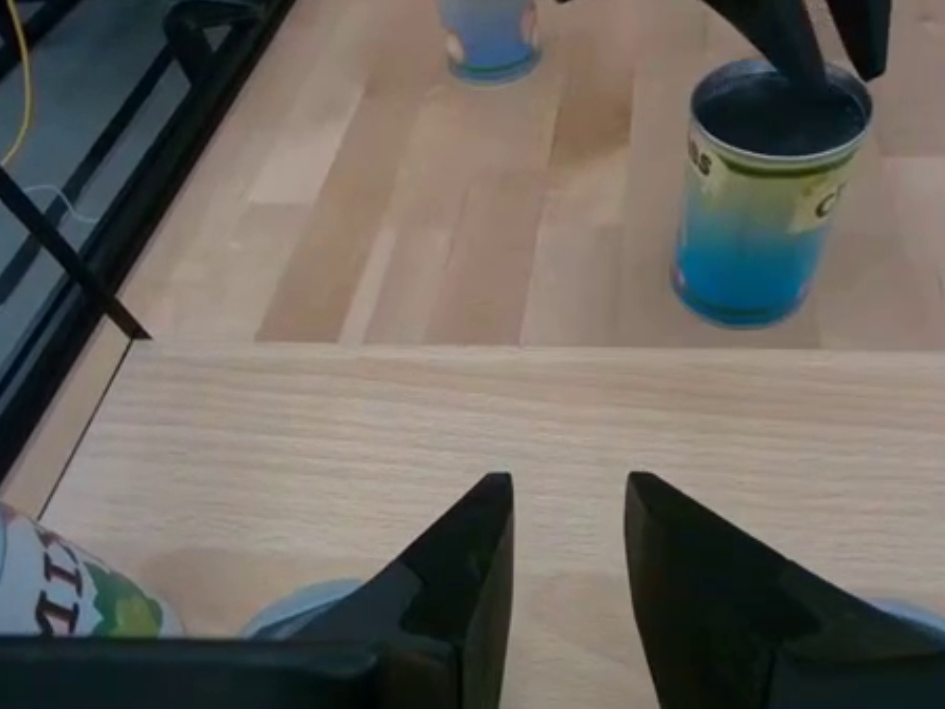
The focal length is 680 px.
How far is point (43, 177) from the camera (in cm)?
198.5
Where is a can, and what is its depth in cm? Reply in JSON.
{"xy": [775, 137], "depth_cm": 25.1}
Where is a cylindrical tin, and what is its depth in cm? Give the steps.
Location: (508, 38)
Endpoints: (447, 38), (537, 38)
Size in the image = 537 - 447 = 90 px
True size: about 6.1 cm
Depth = focal length * true size / size in the image = 680 * 6.1 / 90 = 46.1 cm
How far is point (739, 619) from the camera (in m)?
0.064
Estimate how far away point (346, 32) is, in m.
0.535
